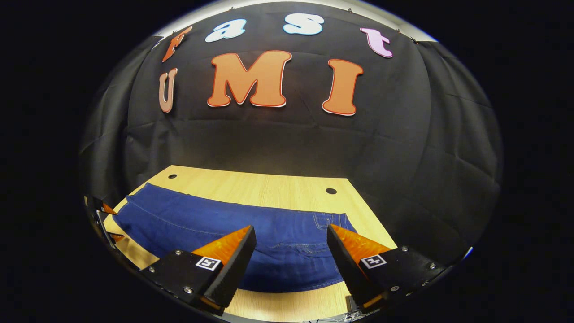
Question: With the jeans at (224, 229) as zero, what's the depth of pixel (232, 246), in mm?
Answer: -237 millimetres.

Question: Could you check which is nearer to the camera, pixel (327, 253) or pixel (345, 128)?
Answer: Pixel (327, 253).

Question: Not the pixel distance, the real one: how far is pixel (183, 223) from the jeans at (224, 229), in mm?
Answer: 138 millimetres.

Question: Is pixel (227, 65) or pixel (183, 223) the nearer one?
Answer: Pixel (183, 223).

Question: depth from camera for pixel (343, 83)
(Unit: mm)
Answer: 465 millimetres.

